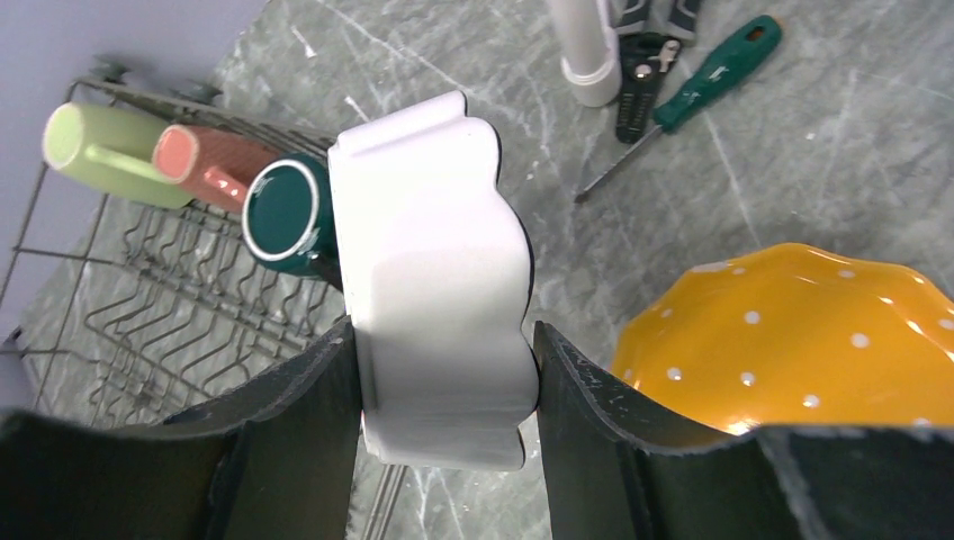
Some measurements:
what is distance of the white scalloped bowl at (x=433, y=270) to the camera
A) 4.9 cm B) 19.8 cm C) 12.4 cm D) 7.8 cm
C) 12.4 cm

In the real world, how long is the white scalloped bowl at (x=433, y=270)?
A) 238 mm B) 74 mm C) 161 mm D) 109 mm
D) 109 mm

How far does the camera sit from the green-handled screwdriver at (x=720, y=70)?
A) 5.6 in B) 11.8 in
B) 11.8 in

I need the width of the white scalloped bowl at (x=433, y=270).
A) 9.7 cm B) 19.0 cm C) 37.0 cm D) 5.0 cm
D) 5.0 cm

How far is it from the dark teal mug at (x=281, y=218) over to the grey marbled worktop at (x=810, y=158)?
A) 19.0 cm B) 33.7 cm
B) 33.7 cm

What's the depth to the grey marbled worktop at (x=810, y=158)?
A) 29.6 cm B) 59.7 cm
A) 29.6 cm

